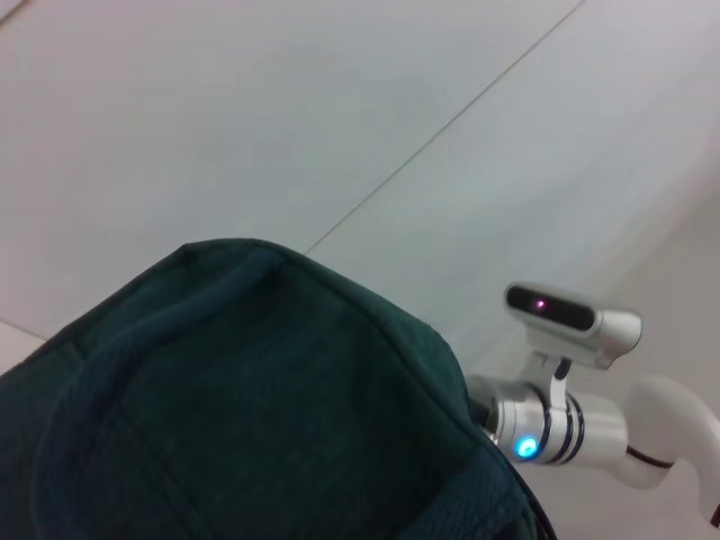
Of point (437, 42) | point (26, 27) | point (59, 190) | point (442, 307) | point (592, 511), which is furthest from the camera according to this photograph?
point (592, 511)

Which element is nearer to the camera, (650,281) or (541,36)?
(541,36)

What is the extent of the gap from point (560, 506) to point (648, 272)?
1.906ft

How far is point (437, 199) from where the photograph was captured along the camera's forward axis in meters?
0.771

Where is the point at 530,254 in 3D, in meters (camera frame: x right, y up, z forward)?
(0.279, 0.029, 1.080)

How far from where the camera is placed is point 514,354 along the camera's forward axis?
4.642ft

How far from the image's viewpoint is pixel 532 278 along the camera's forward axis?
45.92 inches

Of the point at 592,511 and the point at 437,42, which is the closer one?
the point at 437,42

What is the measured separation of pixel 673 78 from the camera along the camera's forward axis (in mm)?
977

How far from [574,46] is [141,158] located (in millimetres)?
497

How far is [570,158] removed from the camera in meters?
0.928

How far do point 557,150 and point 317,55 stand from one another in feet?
1.553

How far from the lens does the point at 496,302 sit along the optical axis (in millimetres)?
1127

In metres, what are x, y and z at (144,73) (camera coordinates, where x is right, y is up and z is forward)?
(-0.130, 0.124, 0.430)

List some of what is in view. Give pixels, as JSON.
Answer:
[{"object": "bag", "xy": [249, 415]}]

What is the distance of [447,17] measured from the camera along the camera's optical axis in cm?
57.7

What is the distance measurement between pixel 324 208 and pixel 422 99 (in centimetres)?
13.5

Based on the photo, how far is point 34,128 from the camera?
16.13 inches
